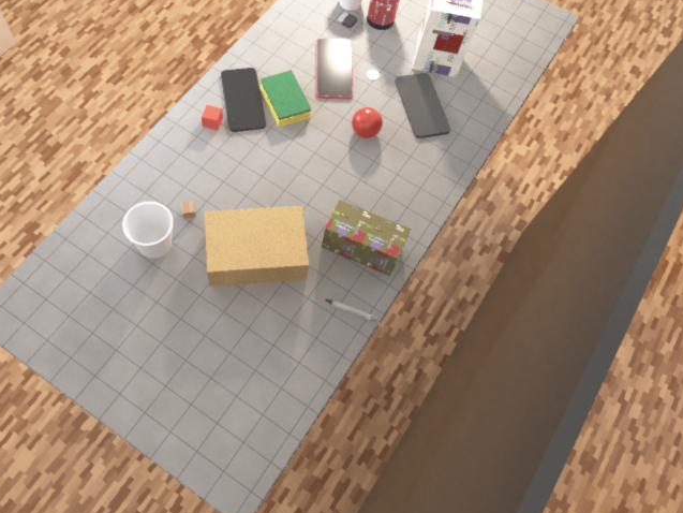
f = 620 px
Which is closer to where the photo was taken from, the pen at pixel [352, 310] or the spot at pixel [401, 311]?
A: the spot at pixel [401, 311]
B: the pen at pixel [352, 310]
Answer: B: the pen at pixel [352, 310]
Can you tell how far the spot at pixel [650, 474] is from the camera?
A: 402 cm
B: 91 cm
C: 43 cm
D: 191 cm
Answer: D: 191 cm
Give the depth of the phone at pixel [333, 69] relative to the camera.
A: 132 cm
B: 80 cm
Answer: A: 132 cm
